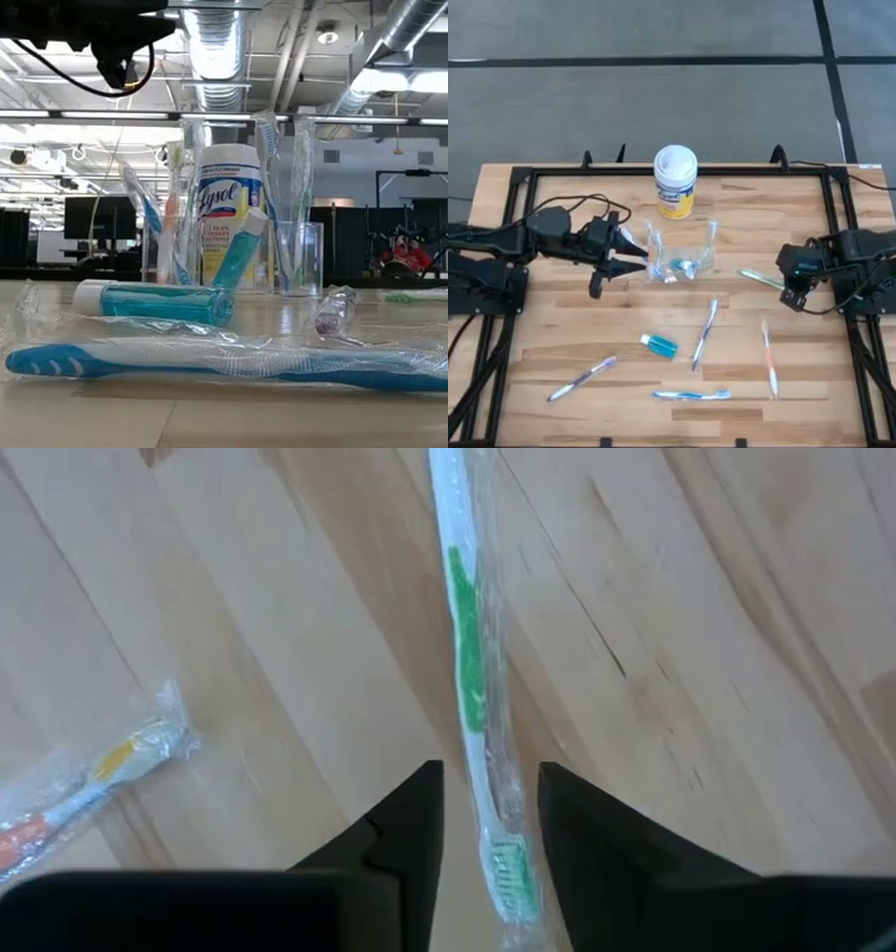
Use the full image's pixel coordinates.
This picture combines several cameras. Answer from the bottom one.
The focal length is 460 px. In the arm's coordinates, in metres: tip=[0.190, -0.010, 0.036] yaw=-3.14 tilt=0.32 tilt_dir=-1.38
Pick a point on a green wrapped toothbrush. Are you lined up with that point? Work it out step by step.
Green wrapped toothbrush: at (475, 714)
Going straight down, the gripper lands at: (487, 748)
Offset right in the image ≈ -0.005 m
Offset up in the image ≈ 0.012 m
Image right, in the arm's axes = (cos(yaw), sin(yaw)) = (cos(-3.14), sin(-3.14)) = (-1.000, -0.002)
Image up, in the arm's axes = (-sin(yaw), cos(yaw)) = (0.002, -1.000)
Move = offset right · image right + offset up · image up = -0.005 · (-1.000, -0.002) + 0.012 · (0.002, -1.000) = (0.005, -0.012) m
Goal = tip + move = (0.190, -0.010) + (0.005, -0.012) = (0.195, -0.022) m
Length of the move = √(0.005² + (-0.012)²) = 0.013 m
Lined up (within 0.02 m)? 0.013 < 0.02, so yes
